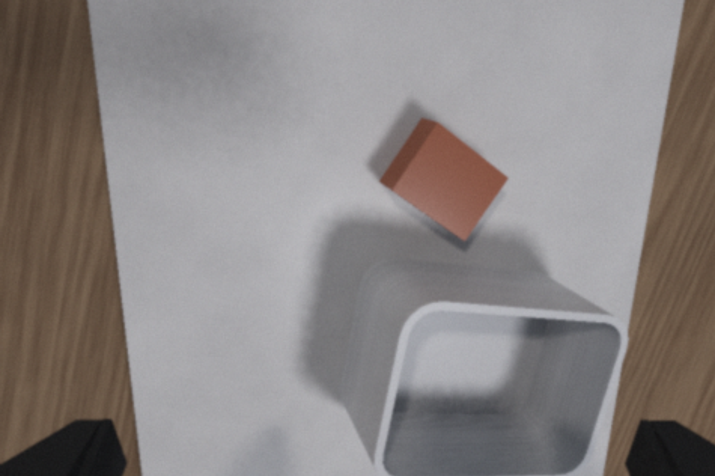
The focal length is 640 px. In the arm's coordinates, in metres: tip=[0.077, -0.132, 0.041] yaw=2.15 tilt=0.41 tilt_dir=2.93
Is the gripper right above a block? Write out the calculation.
Block: at (443, 178)
Going straight down, the gripper lands at: (277, 252)
Error right in the image: about 0.064 m
Error up in the image: about 0.031 m
Image right, in the arm's axes = (cos(yaw), sin(yaw)) = (cos(2.15), sin(2.15)) = (-0.547, 0.837)
Image up, in the arm's axes = (-sin(yaw), cos(yaw)) = (-0.837, -0.547)
Move = error right * image right + error up * image up = 0.064 * (-0.547, 0.837) + 0.031 * (-0.837, -0.547) = (-0.061, 0.037) m
Target = tip + move = (0.077, -0.132) + (-0.061, 0.037) = (0.016, -0.095) m
Distance to move = sqrt((-0.061)^2 + 0.037^2) = 0.071 m
Lined up (within 0.02 m)? 0.071 >= 0.02, so no
